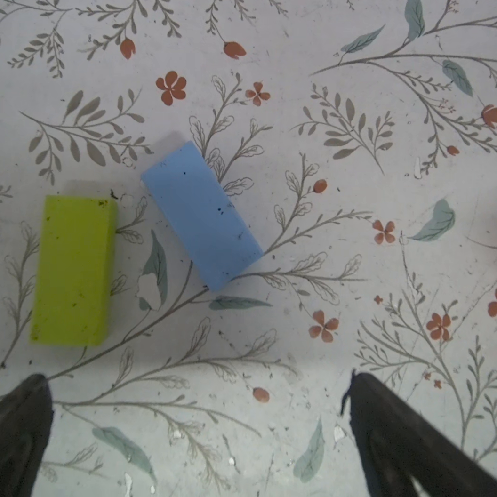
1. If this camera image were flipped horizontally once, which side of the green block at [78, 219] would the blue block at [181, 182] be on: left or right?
Left
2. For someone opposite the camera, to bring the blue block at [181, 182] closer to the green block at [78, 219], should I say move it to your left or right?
Right
